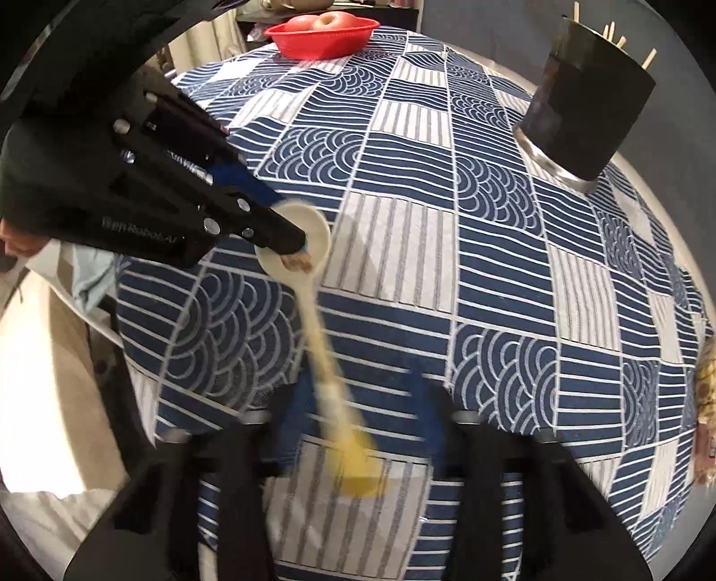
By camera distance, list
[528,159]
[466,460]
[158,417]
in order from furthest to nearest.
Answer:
1. [528,159]
2. [158,417]
3. [466,460]

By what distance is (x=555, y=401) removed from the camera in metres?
0.120

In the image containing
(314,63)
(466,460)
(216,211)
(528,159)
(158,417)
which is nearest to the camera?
(466,460)

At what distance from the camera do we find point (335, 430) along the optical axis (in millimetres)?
117

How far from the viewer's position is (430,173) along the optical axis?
0.184m

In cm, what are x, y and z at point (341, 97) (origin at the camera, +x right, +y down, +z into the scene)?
(-1.7, -21.0, 23.4)

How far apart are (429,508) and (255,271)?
0.157 m

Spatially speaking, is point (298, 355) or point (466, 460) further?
point (298, 355)

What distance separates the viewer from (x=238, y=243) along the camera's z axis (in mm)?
156

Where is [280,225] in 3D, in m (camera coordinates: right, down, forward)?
(-0.036, -0.035, 0.125)

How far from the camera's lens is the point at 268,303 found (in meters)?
0.141

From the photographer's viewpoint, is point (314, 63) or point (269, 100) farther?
point (314, 63)

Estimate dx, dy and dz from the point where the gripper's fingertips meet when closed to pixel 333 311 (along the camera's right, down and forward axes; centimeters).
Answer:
(-1.3, -2.9, 1.1)

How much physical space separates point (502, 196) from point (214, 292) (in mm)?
209

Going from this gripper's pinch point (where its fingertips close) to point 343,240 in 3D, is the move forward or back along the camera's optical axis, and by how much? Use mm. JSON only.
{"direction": "forward", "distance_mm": 29}

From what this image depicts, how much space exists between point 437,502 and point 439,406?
0.063 metres

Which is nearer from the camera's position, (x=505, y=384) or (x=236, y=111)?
(x=505, y=384)

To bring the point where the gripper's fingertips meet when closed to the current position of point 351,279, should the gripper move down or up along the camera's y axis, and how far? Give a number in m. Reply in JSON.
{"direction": "up", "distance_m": 0.046}

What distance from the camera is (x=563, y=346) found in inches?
5.24

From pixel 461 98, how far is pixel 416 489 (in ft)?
1.209

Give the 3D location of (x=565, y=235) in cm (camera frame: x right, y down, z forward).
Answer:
(16.5, -4.9, 16.8)

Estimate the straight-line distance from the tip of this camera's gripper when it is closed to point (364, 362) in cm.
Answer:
0.6

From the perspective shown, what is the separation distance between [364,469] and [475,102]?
1.223 feet

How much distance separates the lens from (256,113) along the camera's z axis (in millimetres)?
221

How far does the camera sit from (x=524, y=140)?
8.27 inches

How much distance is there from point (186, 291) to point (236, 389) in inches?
2.67

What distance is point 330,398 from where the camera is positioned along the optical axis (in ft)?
0.404
